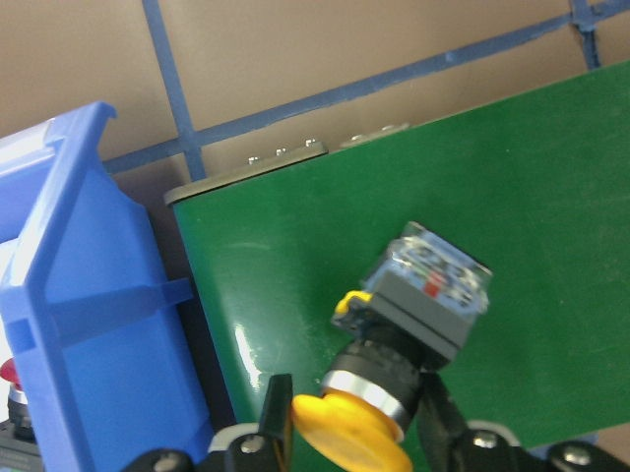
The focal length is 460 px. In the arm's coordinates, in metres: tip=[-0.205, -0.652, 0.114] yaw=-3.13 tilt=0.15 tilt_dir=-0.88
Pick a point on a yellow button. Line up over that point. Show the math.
Yellow button: pixel (338, 423)
Where the gripper would land: (352, 400)
Error right in the image ~ -0.004 m
Error up in the image ~ 0.005 m (measured parallel to the ground, though from here the point appears below the landing spot)
Image right, in the arm's axes = (cos(yaw), sin(yaw)) = (cos(-3.13), sin(-3.13)) = (-1.000, -0.012)
Image up, in the arm's axes = (-sin(yaw), cos(yaw)) = (0.012, -1.000)
Move = error right * image right + error up * image up = -0.004 * (-1.000, -0.012) + 0.005 * (0.012, -1.000) = (0.004, -0.005) m
Goal = tip + move = (-0.205, -0.652) + (0.004, -0.005) = (-0.201, -0.657) m
Distance to move = sqrt(0.004**2 + (-0.005)**2) = 0.006 m
Already lined up (within 0.02 m)? 0.006 < 0.02, so yes
